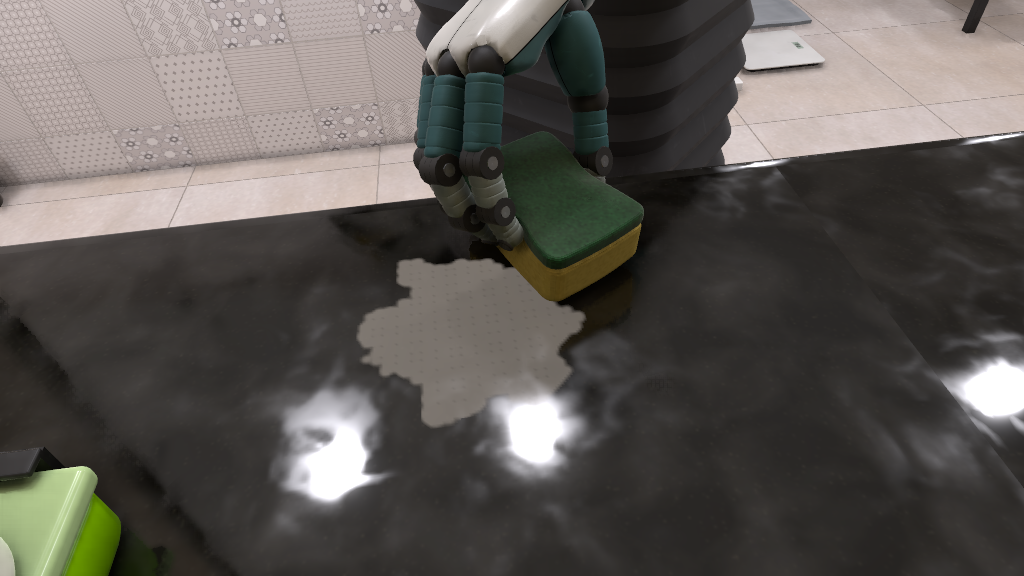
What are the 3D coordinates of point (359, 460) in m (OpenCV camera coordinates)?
(-0.066, 0.075, 0.274)

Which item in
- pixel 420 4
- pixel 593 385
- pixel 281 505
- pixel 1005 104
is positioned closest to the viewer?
pixel 281 505

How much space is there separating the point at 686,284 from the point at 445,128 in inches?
5.99

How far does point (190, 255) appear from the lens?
38.3 cm

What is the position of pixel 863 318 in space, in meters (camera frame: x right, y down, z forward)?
(0.177, 0.015, 0.318)

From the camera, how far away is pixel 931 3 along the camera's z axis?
2.697m

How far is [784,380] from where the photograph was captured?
0.293 meters

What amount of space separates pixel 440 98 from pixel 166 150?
6.701 ft

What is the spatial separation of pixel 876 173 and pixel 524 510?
0.320 metres

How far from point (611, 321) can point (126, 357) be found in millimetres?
251

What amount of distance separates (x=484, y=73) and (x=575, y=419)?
16.2cm

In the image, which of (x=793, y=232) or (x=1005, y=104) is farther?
(x=1005, y=104)

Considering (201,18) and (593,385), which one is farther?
(201,18)

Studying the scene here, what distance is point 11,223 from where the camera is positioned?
188.0 centimetres

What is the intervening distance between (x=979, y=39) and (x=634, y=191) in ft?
9.166

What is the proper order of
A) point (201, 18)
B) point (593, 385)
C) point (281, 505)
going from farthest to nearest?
point (201, 18)
point (593, 385)
point (281, 505)

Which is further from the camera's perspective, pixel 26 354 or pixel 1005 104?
pixel 1005 104

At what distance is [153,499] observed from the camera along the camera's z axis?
0.266 metres

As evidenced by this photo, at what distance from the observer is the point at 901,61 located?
2.326 meters

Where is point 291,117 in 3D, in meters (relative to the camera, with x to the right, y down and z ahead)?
(-0.693, -0.536, 1.983)

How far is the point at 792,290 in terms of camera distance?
33.5cm

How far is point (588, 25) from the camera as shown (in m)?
0.313

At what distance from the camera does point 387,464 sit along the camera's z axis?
0.272m
